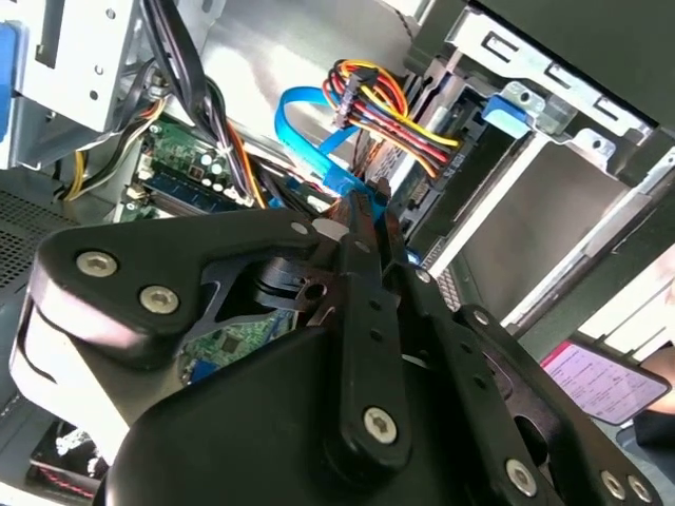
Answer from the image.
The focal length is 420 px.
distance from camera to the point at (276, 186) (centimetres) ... 28
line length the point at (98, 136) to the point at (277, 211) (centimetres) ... 17
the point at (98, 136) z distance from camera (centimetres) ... 23
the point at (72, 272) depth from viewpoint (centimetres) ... 7
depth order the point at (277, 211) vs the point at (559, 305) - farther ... point at (559, 305)
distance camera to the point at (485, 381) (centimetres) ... 9
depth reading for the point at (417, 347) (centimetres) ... 11
